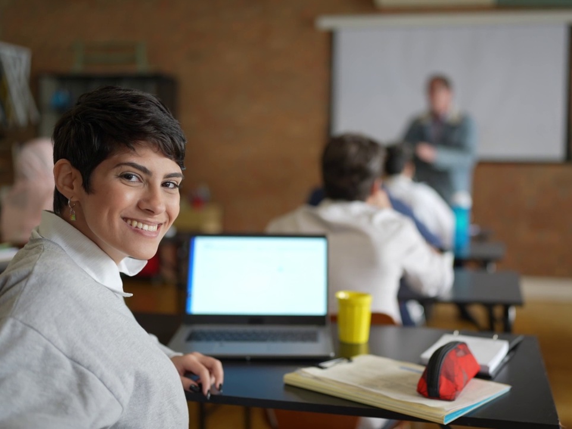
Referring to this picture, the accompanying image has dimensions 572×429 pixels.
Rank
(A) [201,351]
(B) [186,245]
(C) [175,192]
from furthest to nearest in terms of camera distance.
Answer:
(B) [186,245] > (A) [201,351] > (C) [175,192]

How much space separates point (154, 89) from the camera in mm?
6610

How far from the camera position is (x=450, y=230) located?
3918 millimetres

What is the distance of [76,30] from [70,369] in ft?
22.6

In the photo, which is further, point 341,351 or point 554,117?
point 554,117

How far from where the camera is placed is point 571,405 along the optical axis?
3.22m

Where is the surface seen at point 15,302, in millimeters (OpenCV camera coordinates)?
(-330, 107, 837)

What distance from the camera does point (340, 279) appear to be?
2.17m

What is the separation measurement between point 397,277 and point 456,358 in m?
0.99

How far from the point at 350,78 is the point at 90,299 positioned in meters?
5.71

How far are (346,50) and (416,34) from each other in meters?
0.67

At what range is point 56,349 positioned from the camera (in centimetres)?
83

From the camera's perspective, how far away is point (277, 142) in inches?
262

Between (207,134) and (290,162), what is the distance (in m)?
0.91

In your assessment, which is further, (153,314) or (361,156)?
(361,156)

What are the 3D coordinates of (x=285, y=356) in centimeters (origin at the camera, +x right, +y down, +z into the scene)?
(0, 32, 150)

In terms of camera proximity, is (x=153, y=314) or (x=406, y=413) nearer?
(x=406, y=413)

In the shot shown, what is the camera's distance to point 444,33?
6076mm

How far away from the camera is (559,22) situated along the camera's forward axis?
228 inches

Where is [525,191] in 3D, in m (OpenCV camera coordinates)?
(2.19, -0.21, 5.99)

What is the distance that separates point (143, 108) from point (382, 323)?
1.13 m

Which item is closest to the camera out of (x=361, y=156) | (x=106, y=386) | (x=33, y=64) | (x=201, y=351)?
(x=106, y=386)

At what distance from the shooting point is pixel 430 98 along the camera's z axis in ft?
20.1
